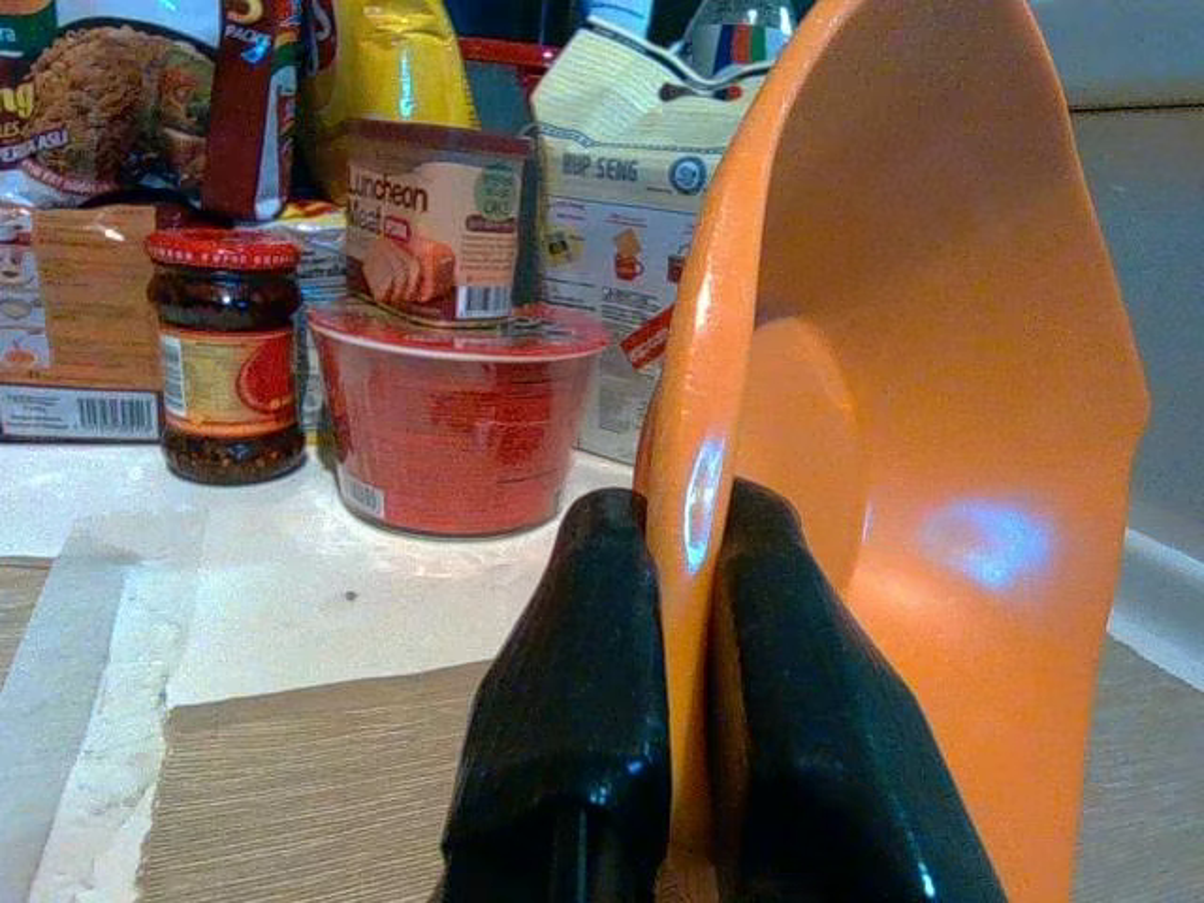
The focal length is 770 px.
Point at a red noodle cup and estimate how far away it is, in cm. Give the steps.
Location: (458, 422)
Edges: (331, 418), (578, 423)
Size in pixels = √((578 − 331)² + (423 − 418)²) = 247 px
Real size ≈ 10.2 cm
Depth = focal length × real size / size in pixels = 770 × 10.2 / 247 = 31.8 cm
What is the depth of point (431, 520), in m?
0.315
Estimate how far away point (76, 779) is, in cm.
18.2
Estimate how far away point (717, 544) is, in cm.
7.6
